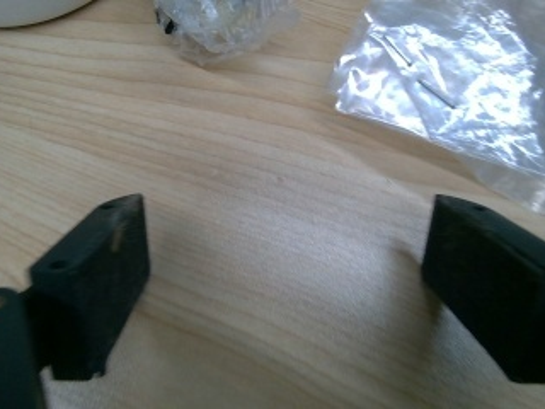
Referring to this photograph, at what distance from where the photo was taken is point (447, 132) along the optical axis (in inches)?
4.85

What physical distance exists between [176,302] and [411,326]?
0.06m

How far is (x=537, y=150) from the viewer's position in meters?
0.12

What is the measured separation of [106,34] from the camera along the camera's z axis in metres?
0.14

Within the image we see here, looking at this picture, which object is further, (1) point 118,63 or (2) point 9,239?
(1) point 118,63

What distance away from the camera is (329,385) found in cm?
9.2

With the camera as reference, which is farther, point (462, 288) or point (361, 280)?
point (361, 280)

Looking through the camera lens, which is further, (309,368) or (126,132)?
(126,132)

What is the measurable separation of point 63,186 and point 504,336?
12.0 centimetres

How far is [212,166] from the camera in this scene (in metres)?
0.12

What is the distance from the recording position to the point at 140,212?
3.29 inches

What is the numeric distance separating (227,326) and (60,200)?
6.4 cm

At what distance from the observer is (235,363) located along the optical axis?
0.304 ft

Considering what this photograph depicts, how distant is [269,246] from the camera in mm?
107

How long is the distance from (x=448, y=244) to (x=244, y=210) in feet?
0.18

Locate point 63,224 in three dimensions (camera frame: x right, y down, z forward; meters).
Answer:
(-0.062, 0.006, 0.107)

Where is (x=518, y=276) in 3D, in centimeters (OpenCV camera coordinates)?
(4.3, 1.3, 6.6)
